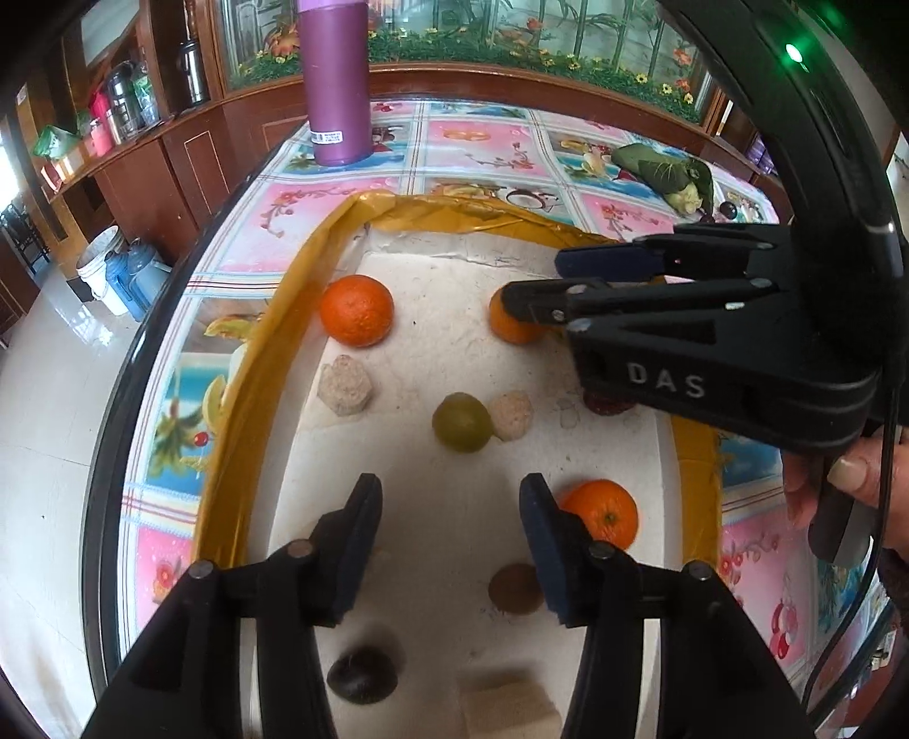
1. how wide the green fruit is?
0.026 m
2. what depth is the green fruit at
0.140 m
